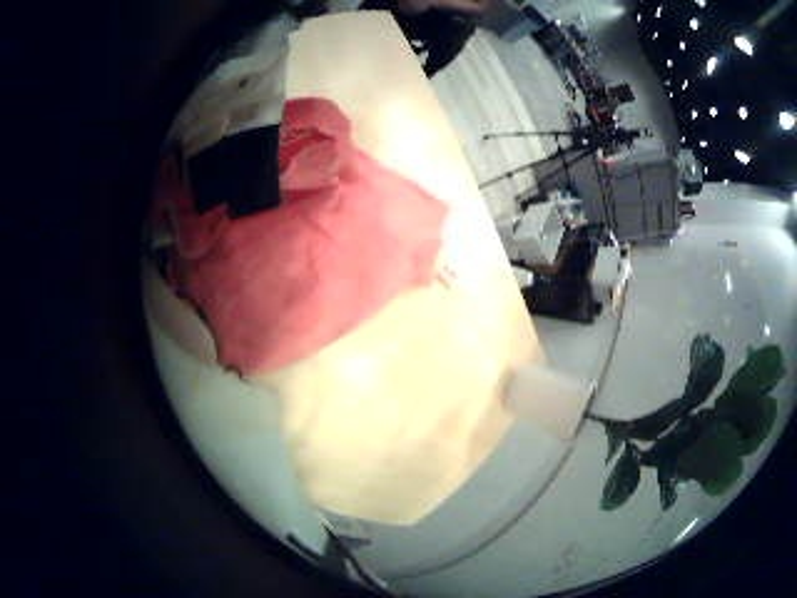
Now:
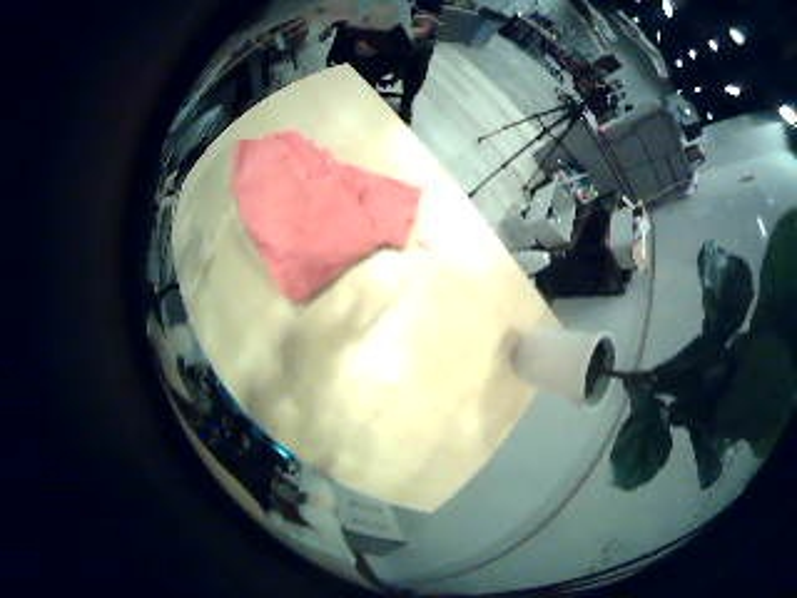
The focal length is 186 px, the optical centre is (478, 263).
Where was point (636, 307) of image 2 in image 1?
[602, 341]
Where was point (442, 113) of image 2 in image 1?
[456, 98]
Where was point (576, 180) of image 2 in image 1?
[569, 204]
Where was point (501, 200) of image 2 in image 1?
[494, 207]
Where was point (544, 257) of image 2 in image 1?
[528, 277]
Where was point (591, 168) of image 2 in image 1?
[585, 195]
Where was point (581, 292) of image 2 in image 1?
[551, 314]
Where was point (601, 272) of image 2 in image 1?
[576, 301]
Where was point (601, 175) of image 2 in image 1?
[593, 205]
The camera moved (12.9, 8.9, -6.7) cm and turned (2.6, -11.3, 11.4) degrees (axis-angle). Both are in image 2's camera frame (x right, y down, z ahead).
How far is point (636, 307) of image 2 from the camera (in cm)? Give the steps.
Same point in image 1: (602, 341)
Lens distortion: too large to triangulate
Depth: about 86.4 cm
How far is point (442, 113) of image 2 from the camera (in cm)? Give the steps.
Same point in image 1: (456, 98)
Lens distortion: too large to triangulate
Depth: about 136.1 cm
